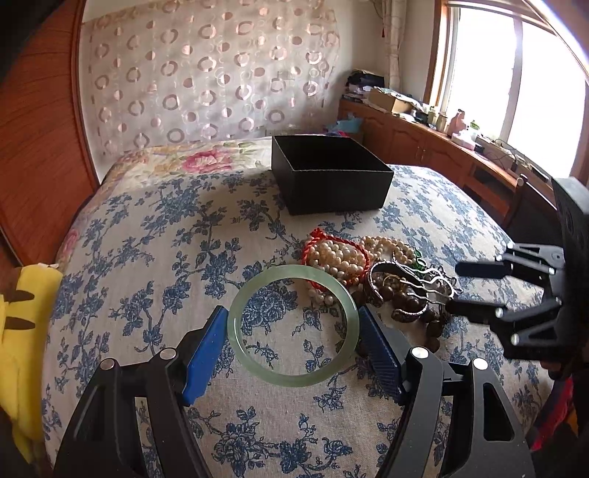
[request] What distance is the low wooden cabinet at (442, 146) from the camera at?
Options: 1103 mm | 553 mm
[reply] 1103 mm
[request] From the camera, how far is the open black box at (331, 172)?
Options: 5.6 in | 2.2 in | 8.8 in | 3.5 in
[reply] 8.8 in
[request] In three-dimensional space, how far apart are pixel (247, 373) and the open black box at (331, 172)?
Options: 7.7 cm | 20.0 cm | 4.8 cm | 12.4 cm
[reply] 20.0 cm
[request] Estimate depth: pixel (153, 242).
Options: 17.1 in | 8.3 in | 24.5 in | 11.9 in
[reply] 8.3 in
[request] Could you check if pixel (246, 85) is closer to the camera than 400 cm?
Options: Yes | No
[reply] Yes
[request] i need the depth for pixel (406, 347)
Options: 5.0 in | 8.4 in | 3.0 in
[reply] 3.0 in
